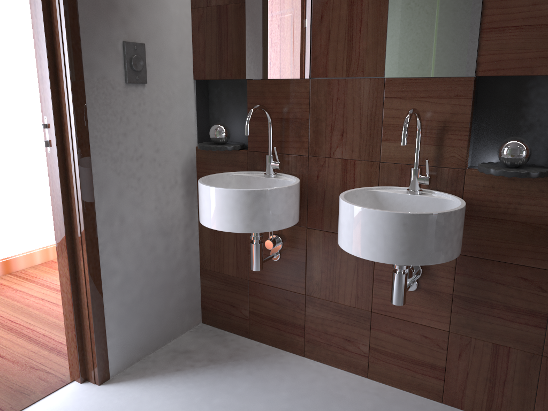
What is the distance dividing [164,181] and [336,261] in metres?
0.86

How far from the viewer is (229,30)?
2100 millimetres

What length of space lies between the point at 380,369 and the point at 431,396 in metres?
0.22

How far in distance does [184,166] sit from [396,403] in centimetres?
141

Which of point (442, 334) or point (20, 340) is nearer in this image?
point (442, 334)

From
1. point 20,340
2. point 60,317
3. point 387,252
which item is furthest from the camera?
point 60,317

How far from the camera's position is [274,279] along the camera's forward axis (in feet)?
7.33

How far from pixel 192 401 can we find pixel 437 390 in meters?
0.99

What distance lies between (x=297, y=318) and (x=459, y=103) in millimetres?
1175

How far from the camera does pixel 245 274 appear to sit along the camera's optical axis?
233cm

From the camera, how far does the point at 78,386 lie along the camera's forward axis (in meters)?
2.01

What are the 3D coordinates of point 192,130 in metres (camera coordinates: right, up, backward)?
(-0.39, 0.37, -2.31)

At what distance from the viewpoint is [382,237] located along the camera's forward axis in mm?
1461

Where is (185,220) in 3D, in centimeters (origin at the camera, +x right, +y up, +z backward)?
(-44, -7, -235)

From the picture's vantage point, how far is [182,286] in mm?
2393

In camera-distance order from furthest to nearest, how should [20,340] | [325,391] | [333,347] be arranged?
[20,340] → [333,347] → [325,391]

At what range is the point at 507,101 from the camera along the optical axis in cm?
168

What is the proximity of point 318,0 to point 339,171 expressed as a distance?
673 mm

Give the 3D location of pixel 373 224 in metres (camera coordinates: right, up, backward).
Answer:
(0.31, -0.06, -1.47)

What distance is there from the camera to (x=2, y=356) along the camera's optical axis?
7.32 feet

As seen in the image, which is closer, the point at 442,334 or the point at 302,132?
the point at 442,334

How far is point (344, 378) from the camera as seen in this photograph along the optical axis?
6.82 ft

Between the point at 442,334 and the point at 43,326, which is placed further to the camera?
the point at 43,326
